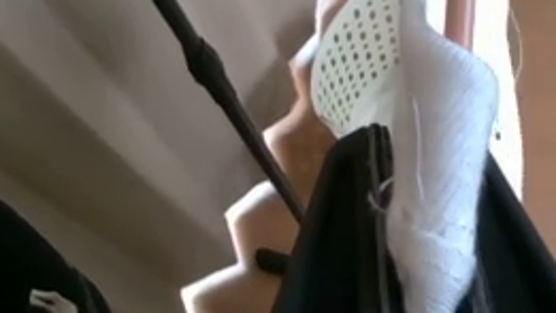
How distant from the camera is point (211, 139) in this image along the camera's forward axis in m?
1.425

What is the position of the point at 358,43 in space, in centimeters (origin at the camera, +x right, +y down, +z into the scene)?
(16.6, -22.8, 139.4)

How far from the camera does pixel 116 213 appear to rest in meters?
1.222

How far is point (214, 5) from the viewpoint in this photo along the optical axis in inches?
50.04

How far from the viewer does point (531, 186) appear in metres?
1.383

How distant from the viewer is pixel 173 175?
134.3 cm

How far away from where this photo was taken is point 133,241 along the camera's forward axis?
4.205ft

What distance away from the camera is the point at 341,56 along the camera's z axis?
4.549 ft

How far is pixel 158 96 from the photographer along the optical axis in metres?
1.234

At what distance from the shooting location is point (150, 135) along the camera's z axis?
1245mm
